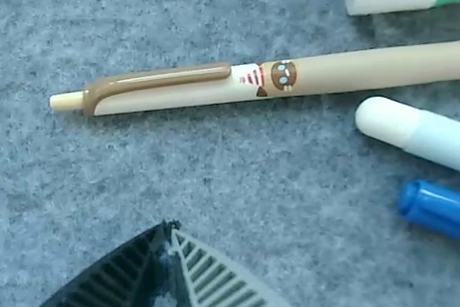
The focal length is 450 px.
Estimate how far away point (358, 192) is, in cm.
13.6
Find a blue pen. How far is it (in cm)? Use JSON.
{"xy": [449, 215], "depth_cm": 12.3}
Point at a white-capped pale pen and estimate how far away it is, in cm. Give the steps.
Position in the image: (429, 141)
Endpoints: (423, 157), (439, 114)
Apparent size = √((439 - 423)² + (157 - 114)²) = 46 px
Physical size ≈ 1.3 cm
Distance from the camera = focal length · physical size / apparent size = 450 · 1.3 / 46 = 12.7 cm
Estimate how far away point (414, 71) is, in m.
0.13
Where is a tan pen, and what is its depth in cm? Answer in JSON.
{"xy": [280, 77], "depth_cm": 13.4}
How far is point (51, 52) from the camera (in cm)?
15.8
